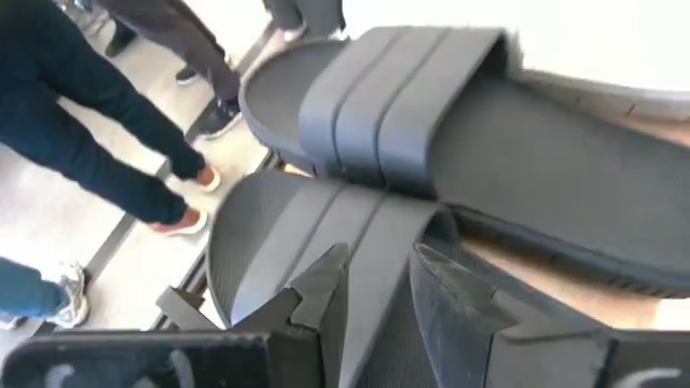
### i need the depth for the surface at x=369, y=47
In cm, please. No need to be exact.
17

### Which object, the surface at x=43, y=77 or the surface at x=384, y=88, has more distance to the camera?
surface at x=43, y=77

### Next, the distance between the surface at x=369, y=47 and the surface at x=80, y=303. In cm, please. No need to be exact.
163

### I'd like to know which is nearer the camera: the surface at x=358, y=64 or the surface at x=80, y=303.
surface at x=358, y=64

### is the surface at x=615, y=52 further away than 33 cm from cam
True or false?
false

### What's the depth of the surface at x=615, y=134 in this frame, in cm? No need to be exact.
17

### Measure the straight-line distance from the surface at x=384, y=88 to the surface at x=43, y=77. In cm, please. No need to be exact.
107

